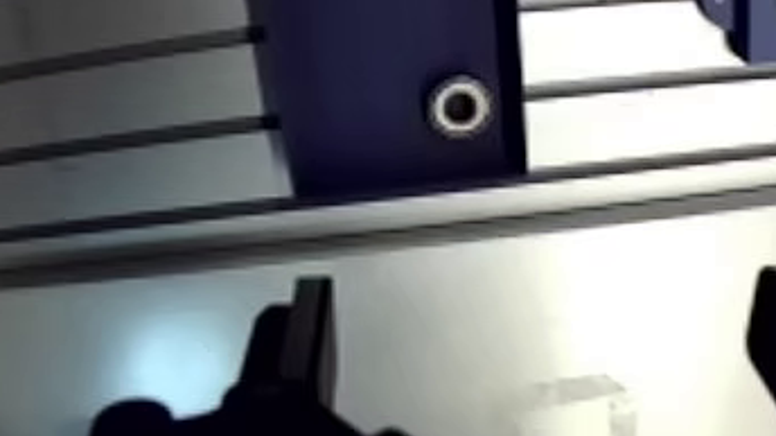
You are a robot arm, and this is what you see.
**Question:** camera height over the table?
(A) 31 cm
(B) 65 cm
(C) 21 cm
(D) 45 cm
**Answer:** (D)

